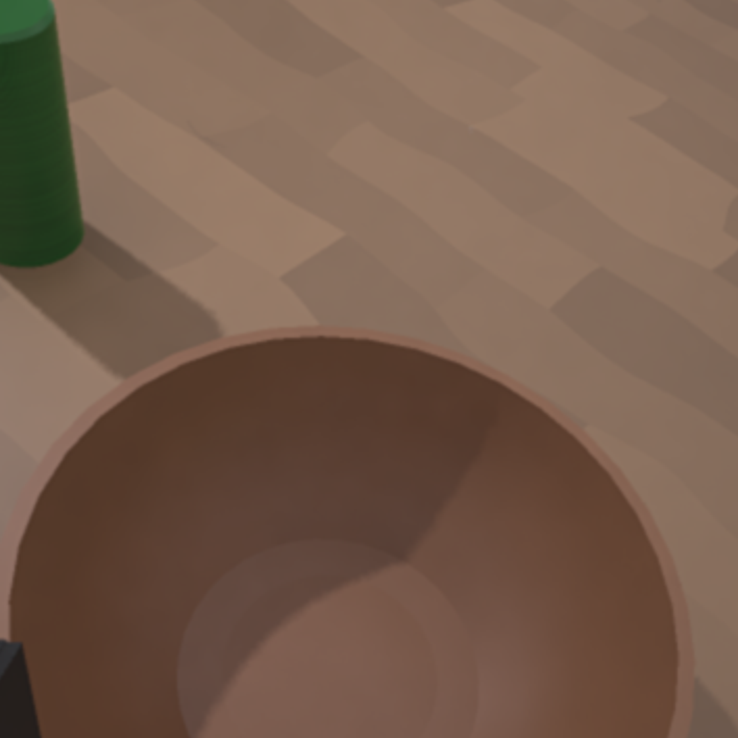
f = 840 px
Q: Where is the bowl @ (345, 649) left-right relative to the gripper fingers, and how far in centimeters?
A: 1.7cm to the left
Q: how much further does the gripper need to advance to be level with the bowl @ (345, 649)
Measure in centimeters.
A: 6.8cm
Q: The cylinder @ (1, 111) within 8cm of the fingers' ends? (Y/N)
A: N
